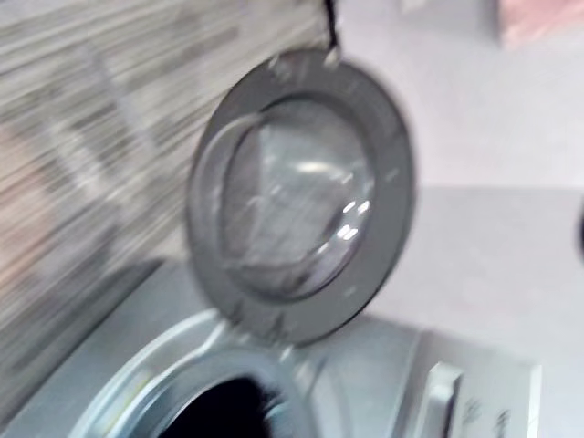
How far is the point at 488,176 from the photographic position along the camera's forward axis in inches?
44.43

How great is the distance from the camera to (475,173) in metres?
1.15
